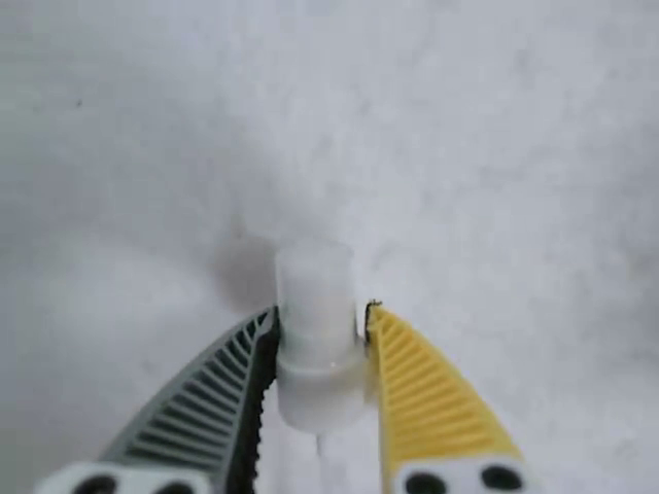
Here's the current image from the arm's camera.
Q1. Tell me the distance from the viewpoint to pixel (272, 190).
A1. 134 mm

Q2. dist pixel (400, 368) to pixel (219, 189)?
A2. 71 mm

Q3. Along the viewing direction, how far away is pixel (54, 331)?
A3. 149 mm

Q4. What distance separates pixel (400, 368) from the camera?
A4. 106 mm

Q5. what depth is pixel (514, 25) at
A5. 117 mm

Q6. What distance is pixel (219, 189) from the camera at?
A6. 134 mm

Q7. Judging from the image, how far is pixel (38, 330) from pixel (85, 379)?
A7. 22 mm

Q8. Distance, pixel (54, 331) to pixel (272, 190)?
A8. 85 mm

